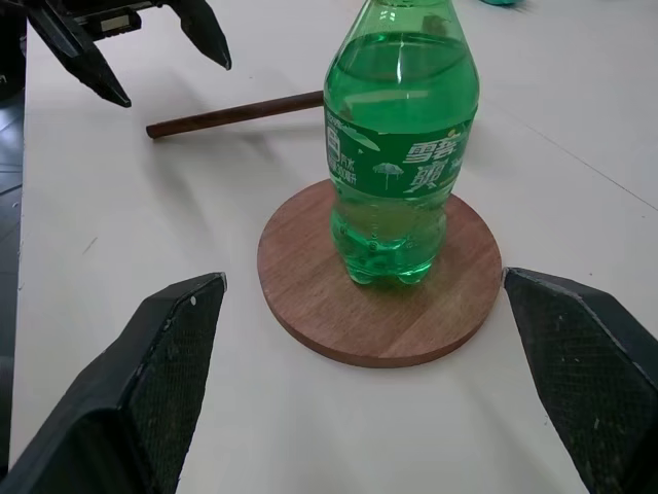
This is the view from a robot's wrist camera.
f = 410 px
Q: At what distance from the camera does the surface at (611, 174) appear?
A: 28.7 centimeters
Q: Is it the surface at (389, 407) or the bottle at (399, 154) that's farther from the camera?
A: The surface at (389, 407)
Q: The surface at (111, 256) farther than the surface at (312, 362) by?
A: 4.9 centimeters
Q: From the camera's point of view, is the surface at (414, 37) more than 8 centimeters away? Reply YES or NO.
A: YES
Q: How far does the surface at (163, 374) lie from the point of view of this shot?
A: 6.6 centimeters
